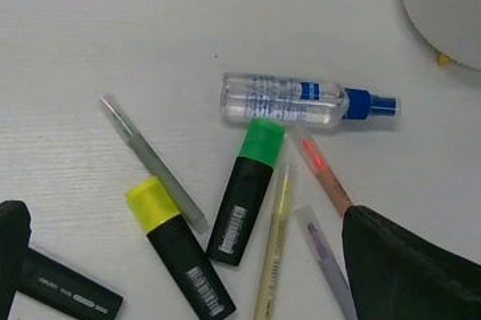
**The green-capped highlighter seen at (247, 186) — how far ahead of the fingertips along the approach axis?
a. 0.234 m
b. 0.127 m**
b

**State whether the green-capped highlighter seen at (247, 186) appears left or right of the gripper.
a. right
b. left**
a

